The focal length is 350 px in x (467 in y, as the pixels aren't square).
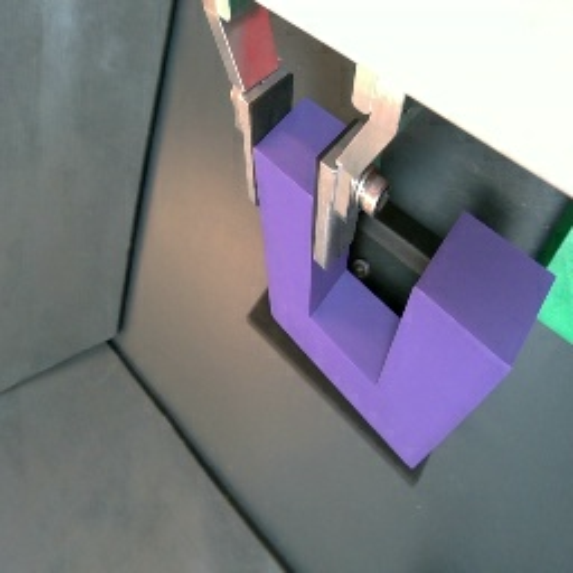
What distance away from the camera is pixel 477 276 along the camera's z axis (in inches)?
4.15

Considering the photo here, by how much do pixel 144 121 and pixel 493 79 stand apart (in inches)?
10.84

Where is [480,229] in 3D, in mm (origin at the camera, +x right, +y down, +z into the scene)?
(65, -14, 112)

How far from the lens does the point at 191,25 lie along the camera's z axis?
256 millimetres

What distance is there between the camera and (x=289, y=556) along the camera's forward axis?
0.288 meters

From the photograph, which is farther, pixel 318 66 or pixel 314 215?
pixel 318 66

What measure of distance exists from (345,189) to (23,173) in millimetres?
290

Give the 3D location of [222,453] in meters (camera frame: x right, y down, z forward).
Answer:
(-0.051, 0.112, 0.311)

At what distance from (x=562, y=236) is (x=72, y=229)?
341 millimetres

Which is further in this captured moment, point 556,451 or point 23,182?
point 23,182

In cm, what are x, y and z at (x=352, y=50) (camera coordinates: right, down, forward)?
(1.6, -4.0, 7.9)

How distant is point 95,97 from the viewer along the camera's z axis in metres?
0.268

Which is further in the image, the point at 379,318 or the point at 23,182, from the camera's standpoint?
the point at 23,182

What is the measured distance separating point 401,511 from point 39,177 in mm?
335

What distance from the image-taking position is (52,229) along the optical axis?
0.302 meters

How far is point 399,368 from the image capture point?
13.7 centimetres

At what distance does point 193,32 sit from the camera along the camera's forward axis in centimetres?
25.5

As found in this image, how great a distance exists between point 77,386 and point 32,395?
0.048m

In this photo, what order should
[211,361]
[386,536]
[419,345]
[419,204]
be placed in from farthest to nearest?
1. [211,361]
2. [386,536]
3. [419,204]
4. [419,345]

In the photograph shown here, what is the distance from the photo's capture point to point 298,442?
0.265 metres

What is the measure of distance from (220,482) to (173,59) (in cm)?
27.3

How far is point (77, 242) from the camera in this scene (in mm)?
310

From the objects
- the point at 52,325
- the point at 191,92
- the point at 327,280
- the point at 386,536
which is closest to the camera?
the point at 327,280
